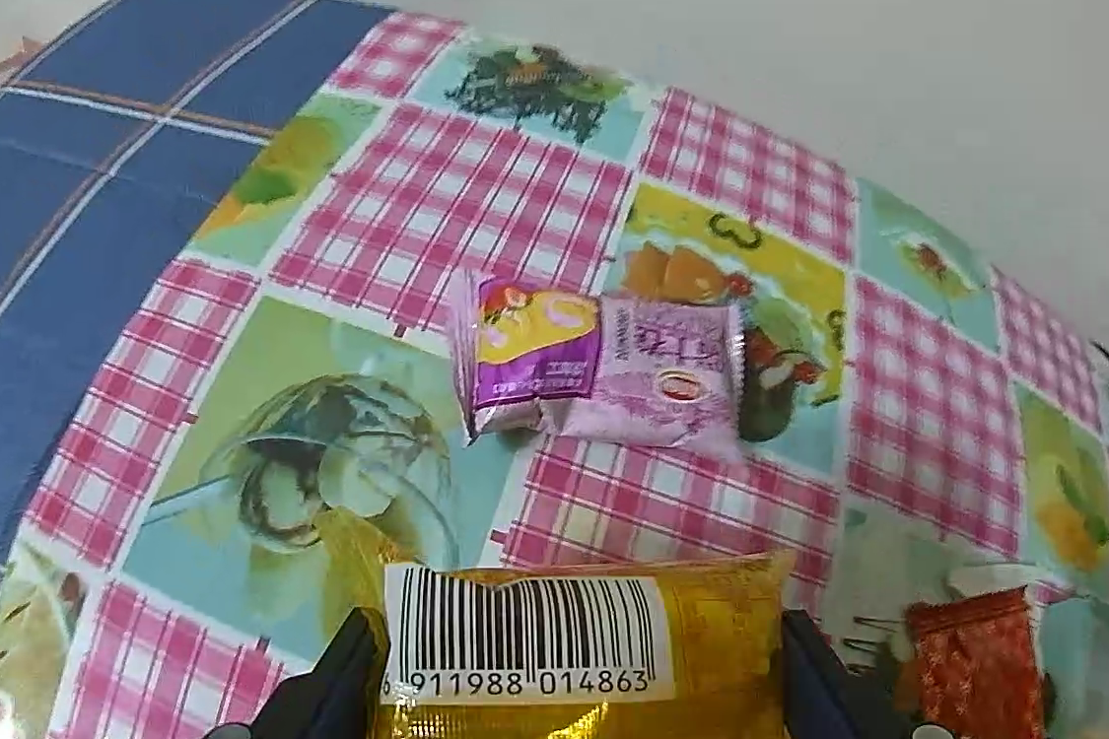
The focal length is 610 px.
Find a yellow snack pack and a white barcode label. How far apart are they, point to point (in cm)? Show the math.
Yellow snack pack: pixel (558, 688), depth ≈ 9.5 cm
White barcode label: pixel (590, 638), depth ≈ 9.9 cm
Gap in the image plane ≈ 0.9 cm
Depth gap = 9.9 - 9.5 = 0.4 cm
Total distance = √(gap in the image plane² + depth gap²) = √(0.9² + 0.4²) = 1.0 cm
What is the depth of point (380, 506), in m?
0.187
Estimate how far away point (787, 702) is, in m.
0.097
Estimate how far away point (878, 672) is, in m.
0.207
